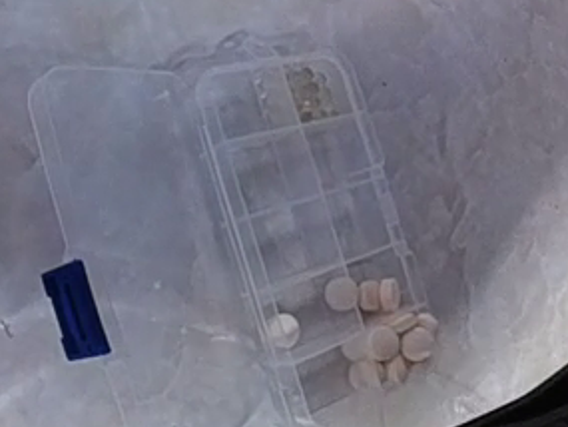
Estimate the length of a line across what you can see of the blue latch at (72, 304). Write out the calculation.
Actual size ≈ 2.5 cm
Edge pixels: (60, 265), (89, 356)
Size in pixels = √((89 - 60)² + (356 - 265)²) = 96 px
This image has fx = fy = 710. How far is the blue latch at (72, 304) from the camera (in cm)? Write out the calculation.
Distance from the camera = focal length · actual size / size in pixels = 710 · 2.5 / 96 = 18.5 cm
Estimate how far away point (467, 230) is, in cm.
29.4
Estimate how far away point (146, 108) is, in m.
0.241
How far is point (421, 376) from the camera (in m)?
0.263
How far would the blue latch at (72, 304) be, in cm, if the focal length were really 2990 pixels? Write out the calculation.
Distance from the camera = focal length · actual size / size in pixels = 2990 · 2.5 / 96 = 77.9 cm
